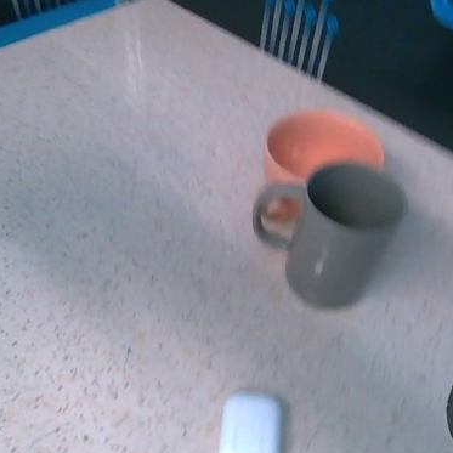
> Suppose the picture is rotated 270 degrees counterclockwise. Is the orange mug seen at x=322, y=142 then in the bottom or top half?
[A] top
[B] bottom
B
> If the orange mug seen at x=322, y=142 slid a bit leftward in the camera's view, would the room between it and the gripper become larger or smaller?
[A] larger
[B] smaller
B
> If the grey mug seen at x=344, y=236 gets towed away from the middle of the image, which side goes last, right or left?
[A] right
[B] left
B
